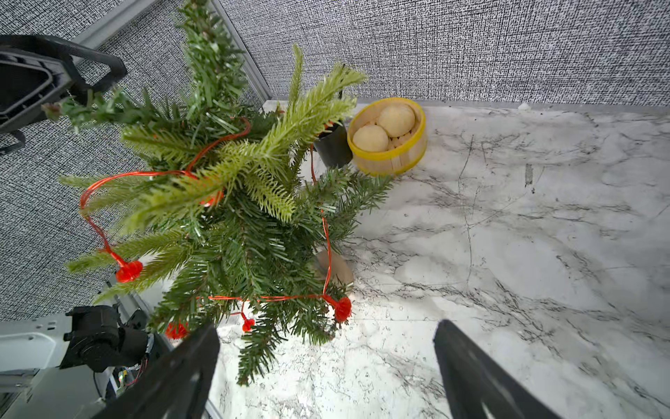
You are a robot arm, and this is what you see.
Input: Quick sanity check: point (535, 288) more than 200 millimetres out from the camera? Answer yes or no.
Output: yes
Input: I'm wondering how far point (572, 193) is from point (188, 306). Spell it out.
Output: five hundred twenty-nine millimetres
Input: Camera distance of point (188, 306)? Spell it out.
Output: one hundred ninety-five millimetres
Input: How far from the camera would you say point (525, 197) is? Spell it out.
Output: three hundred eighty-two millimetres
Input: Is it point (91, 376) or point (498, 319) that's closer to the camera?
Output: point (498, 319)
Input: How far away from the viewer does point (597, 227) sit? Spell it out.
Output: three hundred twenty-seven millimetres
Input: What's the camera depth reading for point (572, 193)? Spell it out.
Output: three hundred sixty millimetres
